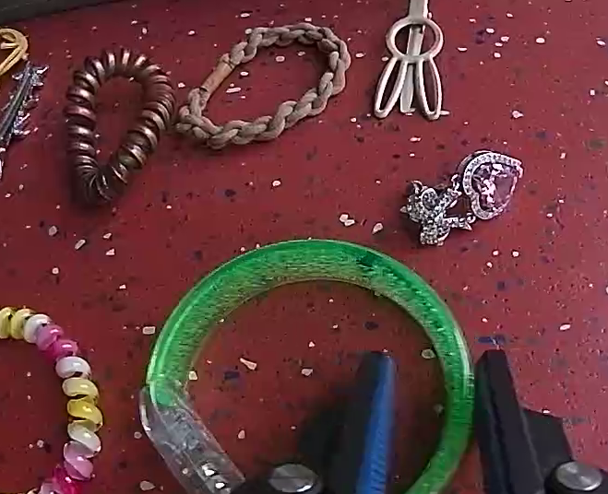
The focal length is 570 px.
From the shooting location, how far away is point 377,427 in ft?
0.302

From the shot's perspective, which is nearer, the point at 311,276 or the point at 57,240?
the point at 311,276

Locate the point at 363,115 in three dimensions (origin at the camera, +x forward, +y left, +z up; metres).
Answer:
(0.175, -0.018, 0.041)

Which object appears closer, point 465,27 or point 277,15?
point 465,27

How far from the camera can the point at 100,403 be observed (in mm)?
143

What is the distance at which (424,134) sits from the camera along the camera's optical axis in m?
0.167

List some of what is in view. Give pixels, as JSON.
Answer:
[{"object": "green bangle", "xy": [298, 263]}]

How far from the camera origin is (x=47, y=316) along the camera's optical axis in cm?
15.4

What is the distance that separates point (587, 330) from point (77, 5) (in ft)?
0.857

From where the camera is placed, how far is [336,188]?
16.2 centimetres

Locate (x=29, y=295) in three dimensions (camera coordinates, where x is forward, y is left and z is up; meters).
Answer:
(0.165, 0.088, -0.015)

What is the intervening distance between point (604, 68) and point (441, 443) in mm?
138

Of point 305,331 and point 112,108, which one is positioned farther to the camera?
point 112,108

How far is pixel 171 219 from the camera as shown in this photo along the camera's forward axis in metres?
0.168

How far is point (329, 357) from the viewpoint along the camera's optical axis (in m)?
0.137

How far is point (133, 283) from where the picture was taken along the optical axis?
0.159 meters

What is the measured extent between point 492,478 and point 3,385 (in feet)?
0.456

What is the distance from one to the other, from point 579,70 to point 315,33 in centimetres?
9.3
